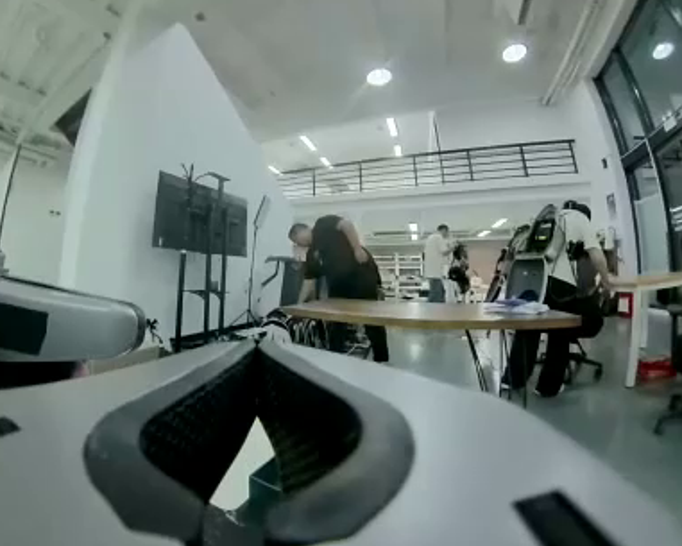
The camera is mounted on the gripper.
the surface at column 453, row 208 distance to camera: 5.60 m
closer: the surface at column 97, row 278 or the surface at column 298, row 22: The surface at column 97, row 278
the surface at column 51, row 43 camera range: 0.75 m
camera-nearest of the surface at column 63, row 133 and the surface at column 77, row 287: The surface at column 77, row 287
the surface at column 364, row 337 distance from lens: 3.12 m
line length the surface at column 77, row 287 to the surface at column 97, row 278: 0.10 m
